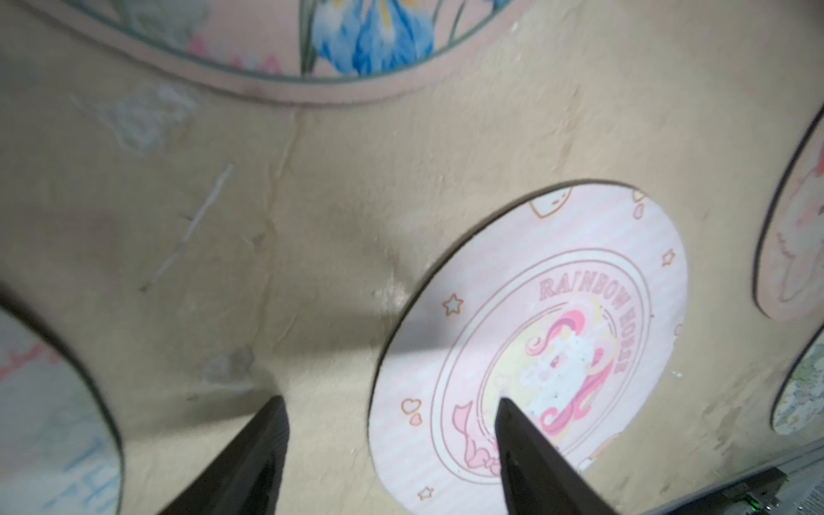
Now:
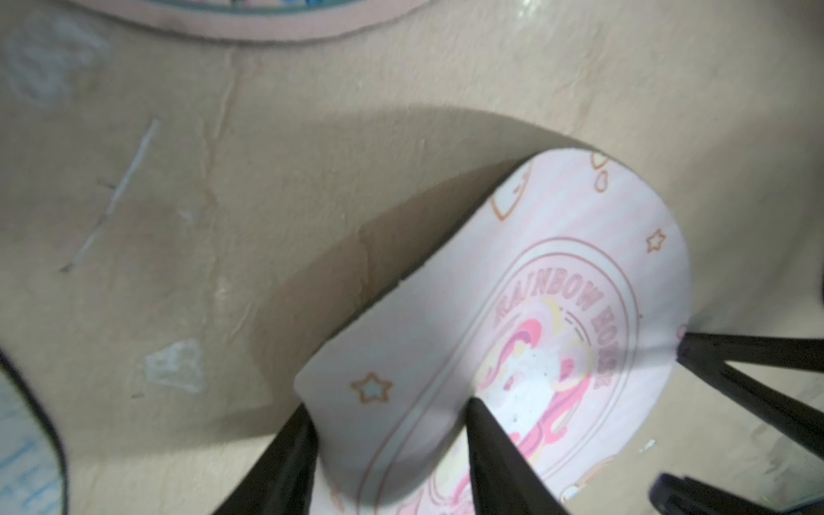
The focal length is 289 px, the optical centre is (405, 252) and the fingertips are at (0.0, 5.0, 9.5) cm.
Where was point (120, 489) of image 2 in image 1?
[169, 484]
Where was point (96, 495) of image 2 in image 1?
[147, 491]
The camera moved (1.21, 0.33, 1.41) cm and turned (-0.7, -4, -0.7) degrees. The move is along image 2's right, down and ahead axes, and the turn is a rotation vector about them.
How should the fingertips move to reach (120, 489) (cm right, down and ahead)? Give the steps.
Same point in image 1: (169, 484)
Lens distortion: small
Without the rotation = (169, 484) rotated by (0.7, 4, 0.7) degrees = (200, 464)
Shift in x = 200 - 120 = 80 px
Pixels from centre = 200 - 405 = -205 px
Depth = (focal length × move right - pixels from centre × move ahead) / shift = (289 × 1.21 - (-205) × 1.41) / 80 = (349.69 - (-289.05)) / 80 = 638.74 / 80 = 8.0 cm
Right of the camera ≈ -7.9 cm
Down from the camera ≈ 6.2 cm
From the fingertips = (right, down, depth) - fingertips = (-7.9, 6.2, 8.0) - (0.0, 5.0, 9.5) = (-7.9, 1.2, -1.5) cm
Would closing now pinch that exact spot? no
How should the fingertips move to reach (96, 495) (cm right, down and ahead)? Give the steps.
Same point in image 1: (147, 491)
Lens distortion: small
Without the rotation = (147, 491) rotated by (0.7, 4, 0.7) degrees = (181, 469)
Shift in x = 181 - 96 = 85 px
Pixels from centre = 181 - 405 = -224 px
Depth = (focal length × move right - pixels from centre × move ahead) / shift = (289 × 1.21 - (-224) × 1.41) / 85 = (349.69 - (-315.84)) / 85 = 665.53 / 85 = 7.8 cm
Right of the camera ≈ -8.4 cm
Down from the camera ≈ 6.2 cm
From the fingertips = (right, down, depth) - fingertips = (-8.4, 6.2, 7.8) - (0.0, 5.0, 9.5) = (-8.4, 1.2, -1.7) cm
Would closing now pinch that exact spot? no
